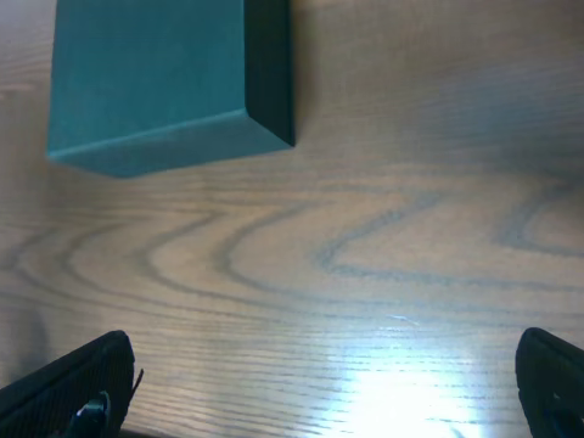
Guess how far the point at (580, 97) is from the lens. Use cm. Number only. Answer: 25
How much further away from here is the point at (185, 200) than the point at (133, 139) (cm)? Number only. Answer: 7
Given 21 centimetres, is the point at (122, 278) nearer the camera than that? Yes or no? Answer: No
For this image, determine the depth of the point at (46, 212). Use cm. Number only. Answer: 47
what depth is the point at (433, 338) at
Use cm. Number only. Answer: 28
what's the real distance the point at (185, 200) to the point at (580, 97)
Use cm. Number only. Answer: 33
